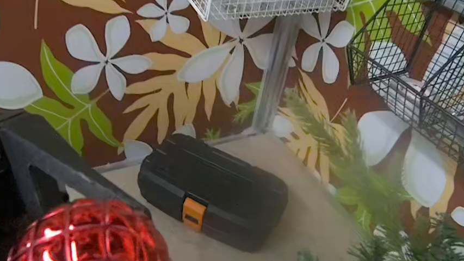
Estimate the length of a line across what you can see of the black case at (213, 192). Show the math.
Real span ≈ 24.5 cm
Edges: (144, 160), (277, 222)
Apparent span = sqrt((277 - 144)^2 + (222 - 160)^2) = 147 px
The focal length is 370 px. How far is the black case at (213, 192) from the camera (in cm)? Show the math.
Depth = focal length * real span / apparent span = 370 * 24.5 / 147 = 61.7 cm
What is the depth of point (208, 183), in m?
0.612
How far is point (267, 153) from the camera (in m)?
0.808
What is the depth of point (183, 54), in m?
0.690
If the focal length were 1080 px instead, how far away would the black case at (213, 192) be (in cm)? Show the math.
Depth = focal length * real span / apparent span = 1080 * 24.5 / 147 = 180.0 cm
